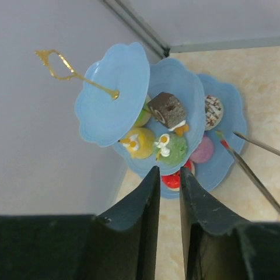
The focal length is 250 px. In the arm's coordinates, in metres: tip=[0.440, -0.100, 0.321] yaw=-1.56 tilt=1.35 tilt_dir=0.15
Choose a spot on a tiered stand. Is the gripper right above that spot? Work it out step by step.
Tiered stand: pixel (111, 93)
Going straight down, the gripper lands at: (273, 225)
Offset right in the picture ≈ -0.154 m
Offset up in the picture ≈ 0.169 m
Picture right, in the arm's axes = (cos(yaw), sin(yaw)) = (cos(-1.56), sin(-1.56)) = (0.011, -1.000)
Picture up, in the arm's axes = (-sin(yaw), cos(yaw)) = (1.000, 0.011)
Move = offset right × picture right + offset up × picture up = -0.154 × (0.011, -1.000) + 0.169 × (1.000, 0.011) = (0.167, 0.156) m
Goal = tip + move = (0.440, -0.100) + (0.167, 0.156) = (0.607, 0.056) m
Length of the move = √(0.167² + 0.156²) = 0.229 m
Lined up (within 0.02 m)? 0.229 ≥ 0.02, so no
